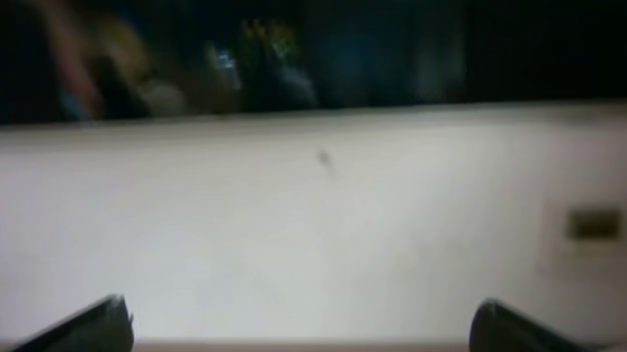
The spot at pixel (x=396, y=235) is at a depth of 58.4 cm.
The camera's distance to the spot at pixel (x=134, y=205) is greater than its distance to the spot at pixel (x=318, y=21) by 9.7 cm.
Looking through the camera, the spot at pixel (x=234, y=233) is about 60.4 cm away.
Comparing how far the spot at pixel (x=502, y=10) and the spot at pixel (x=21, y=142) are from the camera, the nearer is the spot at pixel (x=502, y=10).
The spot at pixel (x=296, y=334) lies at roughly 63.6 cm from the camera.
